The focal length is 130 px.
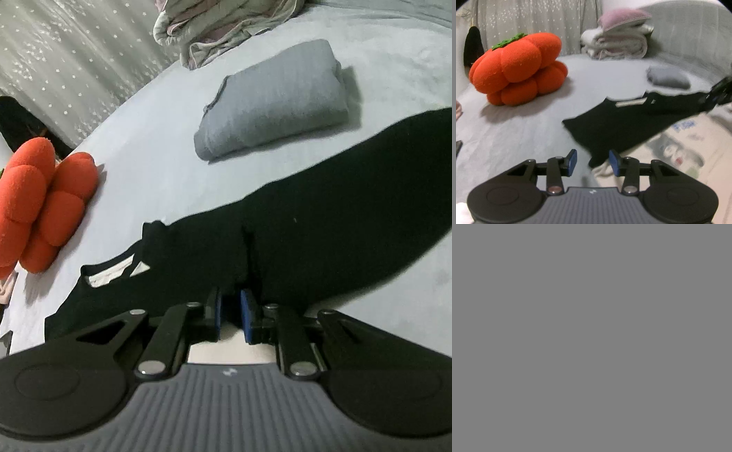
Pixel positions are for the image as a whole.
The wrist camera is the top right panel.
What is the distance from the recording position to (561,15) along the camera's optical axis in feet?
5.387

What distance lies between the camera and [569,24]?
1.792 metres

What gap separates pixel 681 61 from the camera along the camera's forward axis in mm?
715

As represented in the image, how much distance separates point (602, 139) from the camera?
0.243 m

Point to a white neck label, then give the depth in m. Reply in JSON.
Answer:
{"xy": [630, 103], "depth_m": 0.358}

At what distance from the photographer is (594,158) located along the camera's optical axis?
209 mm

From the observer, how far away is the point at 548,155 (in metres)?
0.220

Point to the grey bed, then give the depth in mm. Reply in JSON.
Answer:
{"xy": [516, 137], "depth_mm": 258}

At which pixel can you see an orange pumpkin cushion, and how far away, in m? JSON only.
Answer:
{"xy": [520, 69], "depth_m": 0.287}

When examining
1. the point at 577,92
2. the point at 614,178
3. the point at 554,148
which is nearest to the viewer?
the point at 614,178

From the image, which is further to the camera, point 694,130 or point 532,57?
point 532,57

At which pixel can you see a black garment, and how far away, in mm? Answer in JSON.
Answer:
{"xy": [621, 124], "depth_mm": 276}

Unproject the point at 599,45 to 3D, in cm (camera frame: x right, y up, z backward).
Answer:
(4.9, 59.2, -87.9)

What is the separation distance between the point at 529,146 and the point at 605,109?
0.203 metres

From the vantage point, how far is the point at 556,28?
1.777m

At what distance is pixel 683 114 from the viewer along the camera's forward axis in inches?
11.76

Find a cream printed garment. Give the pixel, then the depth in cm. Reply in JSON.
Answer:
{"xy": [680, 143], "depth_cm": 22.1}

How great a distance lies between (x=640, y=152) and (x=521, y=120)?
30.2 cm

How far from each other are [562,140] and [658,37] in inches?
47.11

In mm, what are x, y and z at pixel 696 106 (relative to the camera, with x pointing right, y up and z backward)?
(339, 49, -321)

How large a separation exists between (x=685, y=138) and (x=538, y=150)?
1.014 ft
